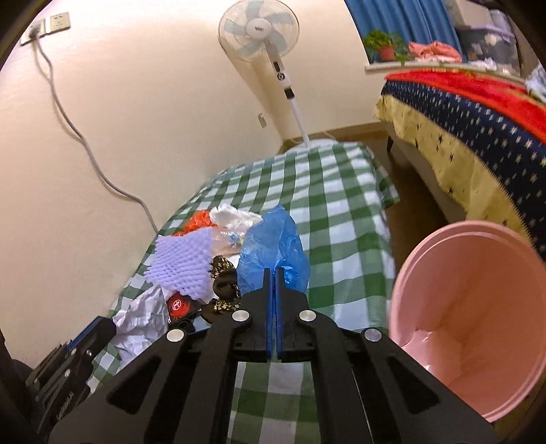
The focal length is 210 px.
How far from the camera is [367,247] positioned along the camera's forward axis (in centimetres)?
22.0

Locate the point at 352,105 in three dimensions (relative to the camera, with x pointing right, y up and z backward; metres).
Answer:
(0.548, 0.823, -1.207)

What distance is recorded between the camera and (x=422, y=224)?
0.624m

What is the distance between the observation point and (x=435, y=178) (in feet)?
1.465

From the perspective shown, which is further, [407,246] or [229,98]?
[229,98]

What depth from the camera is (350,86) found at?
3.677 feet

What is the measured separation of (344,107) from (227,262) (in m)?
1.417

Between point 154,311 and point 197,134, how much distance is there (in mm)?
626

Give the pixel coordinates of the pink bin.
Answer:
[478, 314]

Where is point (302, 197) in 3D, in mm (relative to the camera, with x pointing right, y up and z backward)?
(50, 46, -352)

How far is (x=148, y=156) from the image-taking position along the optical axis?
45.3 cm

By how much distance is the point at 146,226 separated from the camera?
0.436 metres

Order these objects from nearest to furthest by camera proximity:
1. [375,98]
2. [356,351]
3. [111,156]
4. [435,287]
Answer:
[356,351] → [435,287] → [111,156] → [375,98]

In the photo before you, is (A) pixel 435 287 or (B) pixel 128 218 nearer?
(A) pixel 435 287

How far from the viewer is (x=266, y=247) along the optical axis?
136 millimetres

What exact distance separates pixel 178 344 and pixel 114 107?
0.553 m

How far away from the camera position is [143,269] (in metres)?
0.350

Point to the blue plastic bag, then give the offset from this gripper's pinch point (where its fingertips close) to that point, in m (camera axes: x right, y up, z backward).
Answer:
(271, 246), offset (-0.002, 0.023, -0.006)

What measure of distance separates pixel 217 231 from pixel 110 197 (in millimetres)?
286
